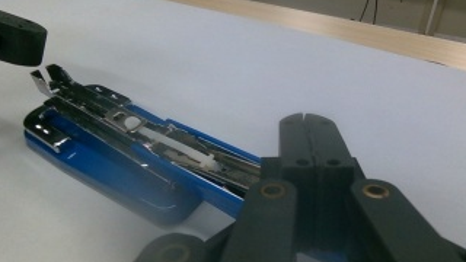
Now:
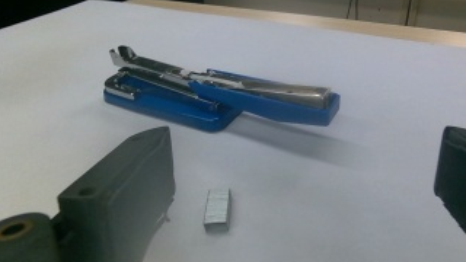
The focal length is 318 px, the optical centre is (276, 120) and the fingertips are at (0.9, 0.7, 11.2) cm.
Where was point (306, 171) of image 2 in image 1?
out of view
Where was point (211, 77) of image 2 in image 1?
[169, 138]
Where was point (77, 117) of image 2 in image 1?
out of view
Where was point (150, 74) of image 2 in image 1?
[84, 117]
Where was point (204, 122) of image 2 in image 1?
[154, 211]
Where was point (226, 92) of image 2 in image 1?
[186, 173]
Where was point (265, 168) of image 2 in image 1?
out of view
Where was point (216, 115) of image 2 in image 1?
[172, 200]
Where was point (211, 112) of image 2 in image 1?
[166, 193]
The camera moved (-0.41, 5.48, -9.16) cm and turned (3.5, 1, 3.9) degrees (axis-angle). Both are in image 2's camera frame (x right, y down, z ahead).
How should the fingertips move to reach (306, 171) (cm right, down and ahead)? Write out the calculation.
Match in image 1: out of view, so can't triangulate
Depth ≈ 20.3 cm
Right of the camera = (x - centre x) × depth / focal length = (306 - 276) × 20.3 / 318 = 1.9 cm
Down from the camera = (y - centre y) × depth / focal length = (171 - 120) × 20.3 / 318 = 3.3 cm
Offset = (right, down, depth) - fingertips = (1.9, 3.3, 20.3) - (0.9, 0.7, 11.2) = (1.0, 2.6, 9.1) cm
Between the fingers? no
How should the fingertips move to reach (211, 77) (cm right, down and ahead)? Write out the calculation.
Match in image 1: (169, 138)
Lens distortion: small
With the camera's turn undone = (169, 138) rotated by (-3.5, -1, -3.9) degrees = (164, 165)
Parallax in y = 165 - 77 = 88 px
Pixels from centre = 165 - 120 = 45 px
Depth = (focal length × move down - pixels from centre × move ahead) / parallax = (318 × 5.48 - 45 × (-9.16)) / 88 = (1742.64 - (-412.2)) / 88 = 2154.84 / 88 = 24.5 cm
Right of the camera = (x - centre x) × depth / focal length = (211 - 276) × 24.5 / 318 = -5.0 cm
Down from the camera = (y - centre y) × depth / focal length = (77 - 120) × 24.5 / 318 = -3.3 cm
Offset = (right, down, depth) - fingertips = (-5.0, -3.3, 24.5) - (0.9, 0.7, 11.2) = (-5.9, -4.0, 13.3) cm
Between the fingers? no
